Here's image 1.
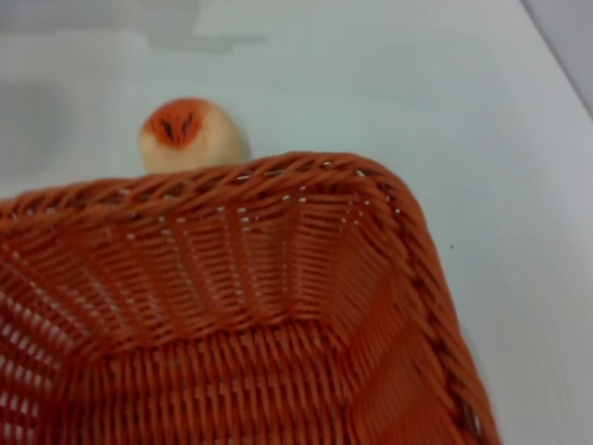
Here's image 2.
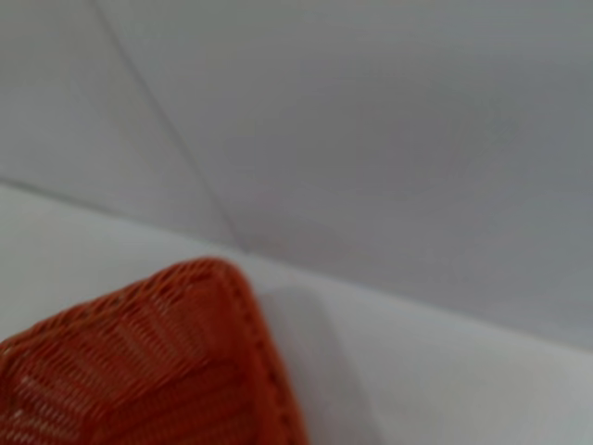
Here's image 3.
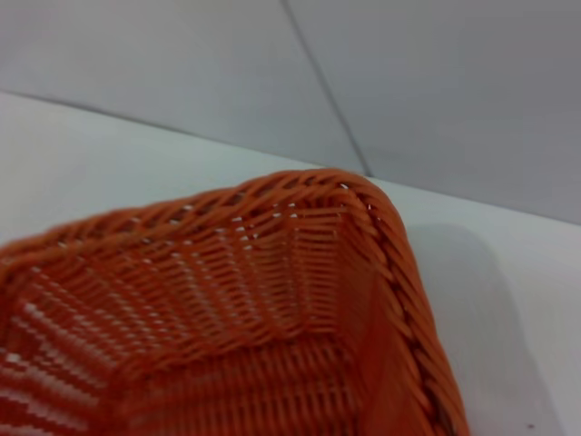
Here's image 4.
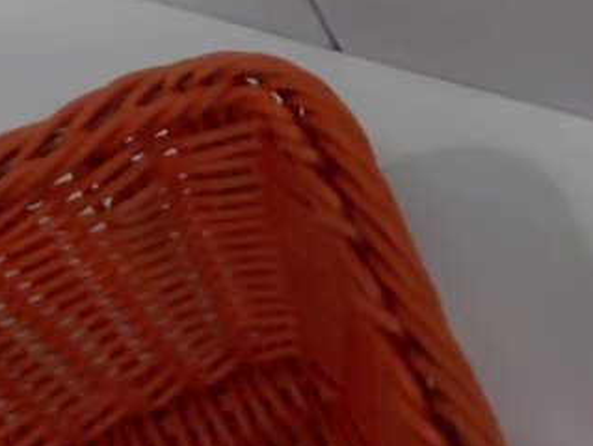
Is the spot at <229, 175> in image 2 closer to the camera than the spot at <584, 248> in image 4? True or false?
false
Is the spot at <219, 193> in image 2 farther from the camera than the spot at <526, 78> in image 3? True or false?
true
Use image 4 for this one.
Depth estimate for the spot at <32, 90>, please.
442 mm
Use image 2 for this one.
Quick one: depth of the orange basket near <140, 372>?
445 mm
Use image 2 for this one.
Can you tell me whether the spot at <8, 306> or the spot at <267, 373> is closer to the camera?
the spot at <267, 373>
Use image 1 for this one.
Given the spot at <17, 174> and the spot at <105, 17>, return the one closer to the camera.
the spot at <17, 174>
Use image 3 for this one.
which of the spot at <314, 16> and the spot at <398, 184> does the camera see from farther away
the spot at <398, 184>
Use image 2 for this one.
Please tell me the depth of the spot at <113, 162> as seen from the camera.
510 mm
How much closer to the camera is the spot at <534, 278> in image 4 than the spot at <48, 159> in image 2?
247 mm
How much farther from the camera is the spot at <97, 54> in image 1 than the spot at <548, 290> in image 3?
175 mm
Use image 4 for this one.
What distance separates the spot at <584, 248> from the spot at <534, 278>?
17 mm
